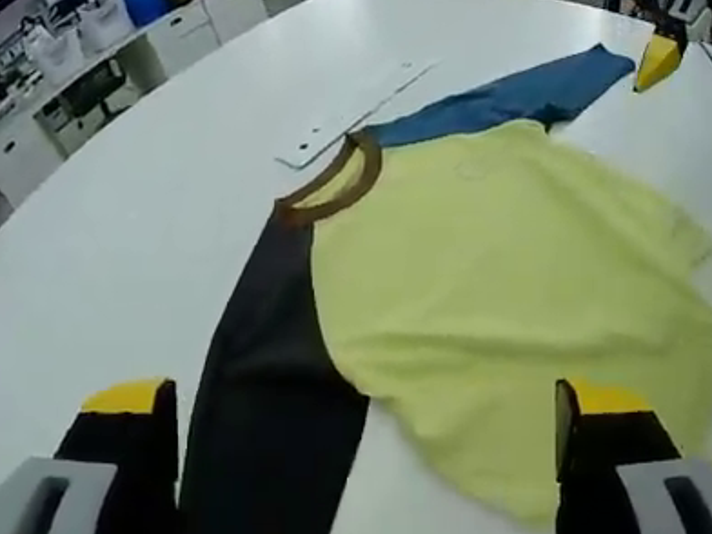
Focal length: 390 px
* **depth reading for point (x=191, y=113):** 607mm.
* **the brown collar @ (x=333, y=184) distance from lens:** 391mm.
* **nearer of point (x=100, y=89) and the white table @ (x=95, y=253):** The white table @ (x=95, y=253).
* **point (x=197, y=128)/point (x=435, y=391) closer to camera:** Point (x=435, y=391).
* **range to the white power strip @ (x=356, y=113):** 471mm.
